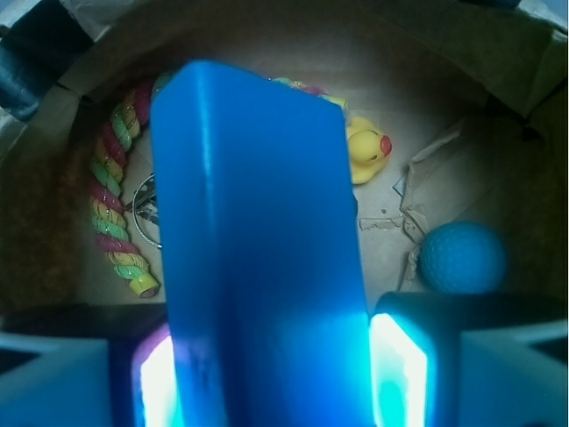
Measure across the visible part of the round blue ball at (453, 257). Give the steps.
Physical size: about 4.0 cm
Edge pixels: (419, 257), (505, 257)
Size in the image = 505 - 419 = 86 px
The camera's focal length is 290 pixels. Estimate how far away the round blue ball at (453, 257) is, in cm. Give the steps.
Depth = focal length * physical size / size in the image = 290 * 4.0 / 86 = 13.5 cm
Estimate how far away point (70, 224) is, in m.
0.172
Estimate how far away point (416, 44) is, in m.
0.135
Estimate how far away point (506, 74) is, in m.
0.095
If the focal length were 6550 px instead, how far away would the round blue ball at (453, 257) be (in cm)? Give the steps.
Depth = focal length * physical size / size in the image = 6550 * 4.0 / 86 = 304.7 cm
